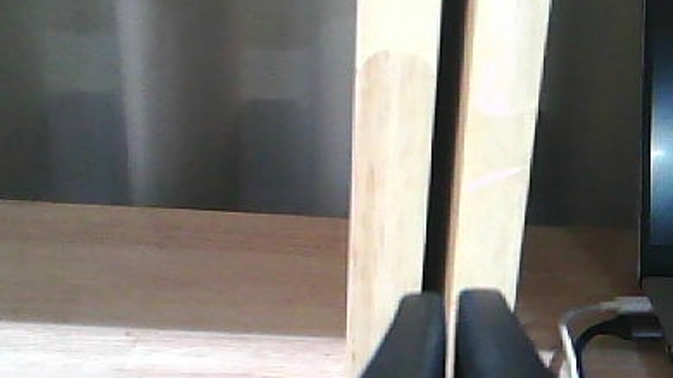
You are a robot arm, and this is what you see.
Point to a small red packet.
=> I'd need a view that shows the small red packet, and this one doesn't.
